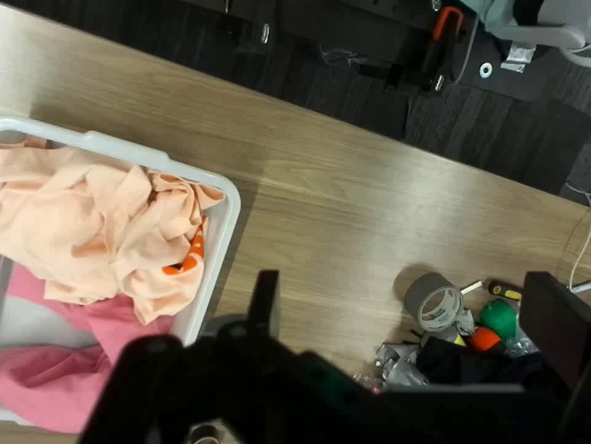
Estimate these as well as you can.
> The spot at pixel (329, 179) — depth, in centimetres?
66.4 cm
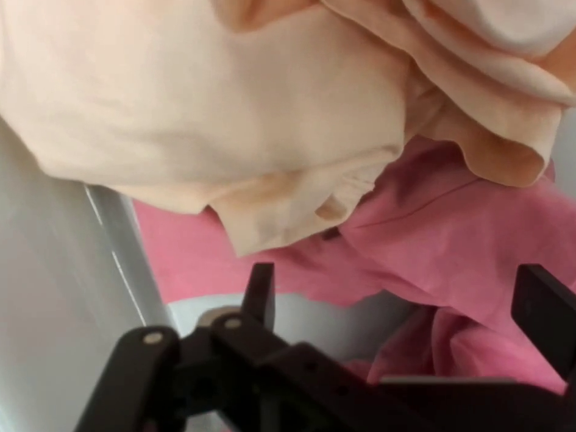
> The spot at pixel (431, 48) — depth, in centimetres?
13.4 cm
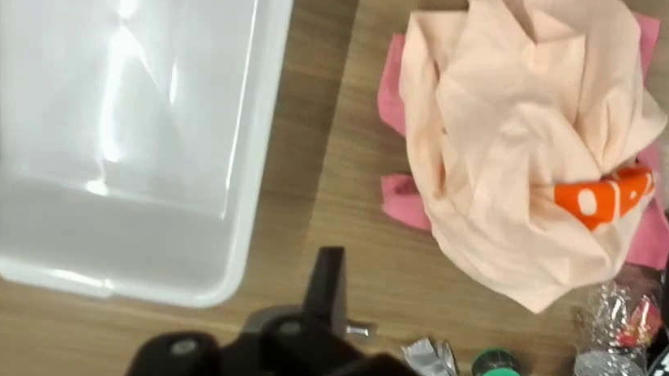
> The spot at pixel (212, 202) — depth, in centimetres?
56.1 cm
